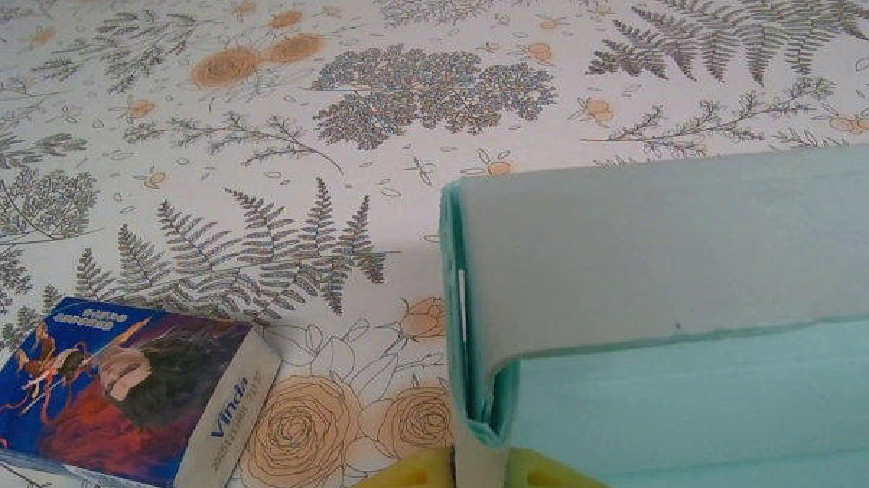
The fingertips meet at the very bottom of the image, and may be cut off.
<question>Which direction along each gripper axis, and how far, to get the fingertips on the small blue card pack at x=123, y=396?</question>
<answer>Left by 102 mm, down by 31 mm and forward by 61 mm</answer>
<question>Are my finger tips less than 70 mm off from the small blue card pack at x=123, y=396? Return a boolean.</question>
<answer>False</answer>
